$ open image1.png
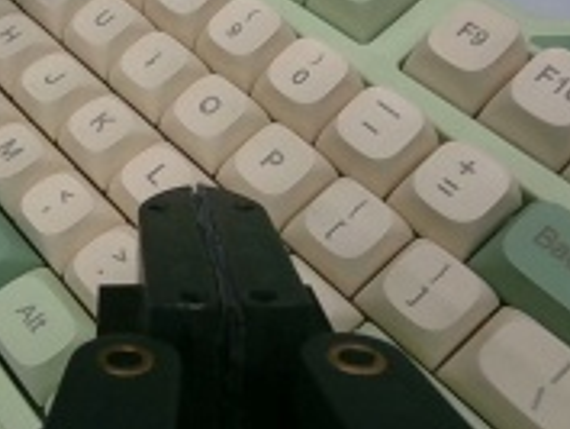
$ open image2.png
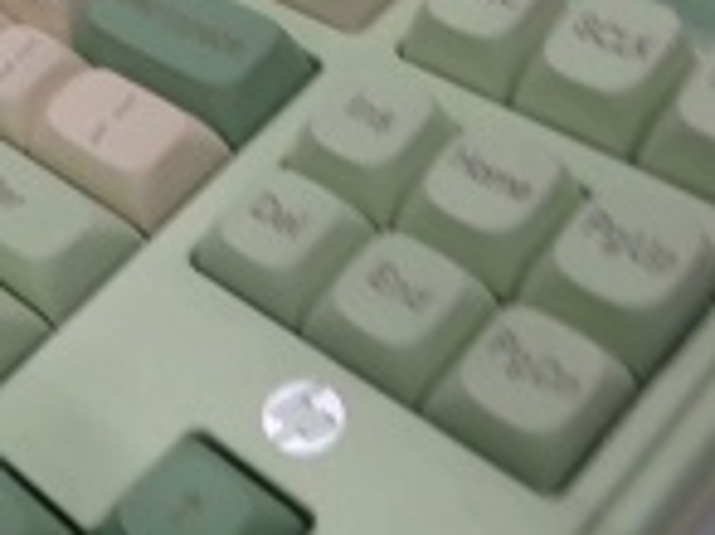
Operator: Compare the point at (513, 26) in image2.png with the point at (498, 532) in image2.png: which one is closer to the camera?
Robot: point at (498, 532) in image2.png
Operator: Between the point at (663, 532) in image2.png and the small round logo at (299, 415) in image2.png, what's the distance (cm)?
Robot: 4.4
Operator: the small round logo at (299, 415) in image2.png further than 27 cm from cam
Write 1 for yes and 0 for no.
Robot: 0
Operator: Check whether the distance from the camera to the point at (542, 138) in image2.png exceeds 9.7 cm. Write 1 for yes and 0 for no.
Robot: 1
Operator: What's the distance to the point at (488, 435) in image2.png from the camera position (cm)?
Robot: 12.1
